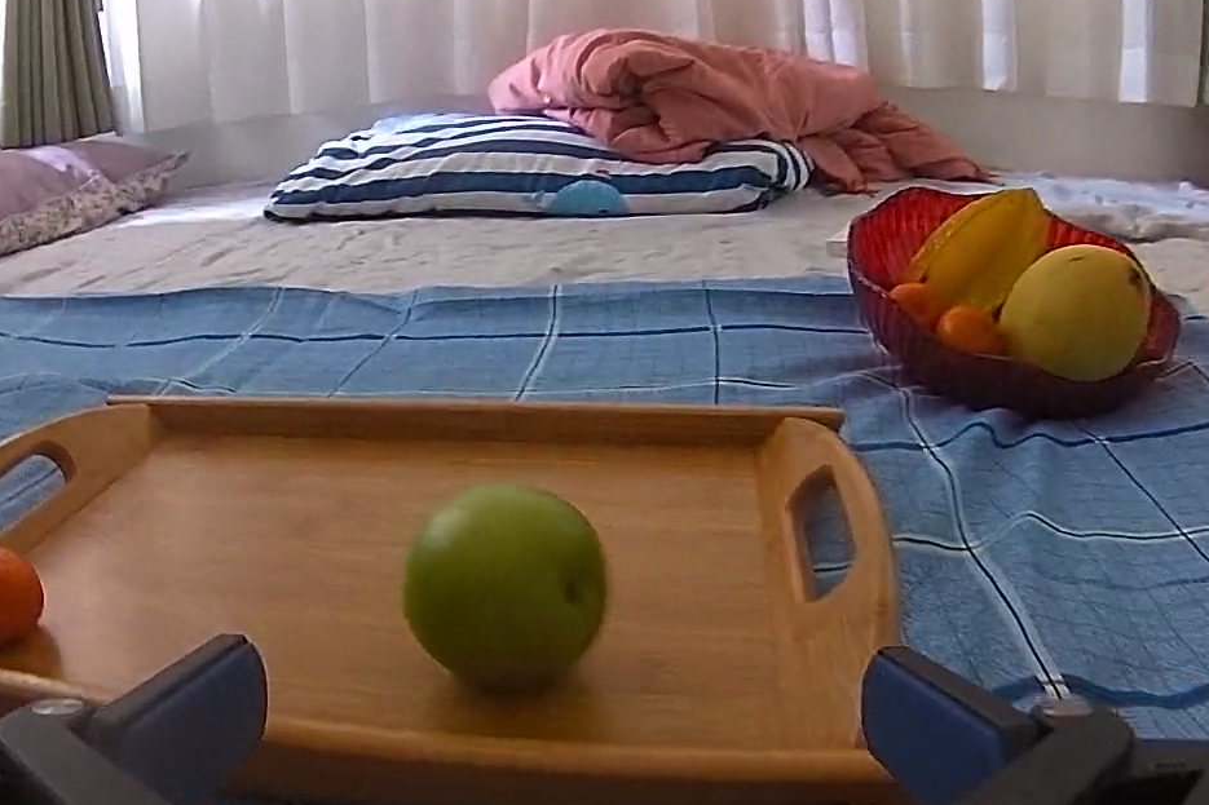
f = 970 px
<question>Tell me if the green apple would slide into a 0.03 m opening without touching the sides. Format: JSON</question>
<answer>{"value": false}</answer>
<question>Give me the direct distance from the pink blanket at (645, 94) to the red bowl at (890, 234). Answer in meters. Format: JSON</question>
<answer>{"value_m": 0.664}</answer>
<question>At what distance from the camera does the wooden tray appear in meters? Format: JSON</question>
<answer>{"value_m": 0.385}</answer>
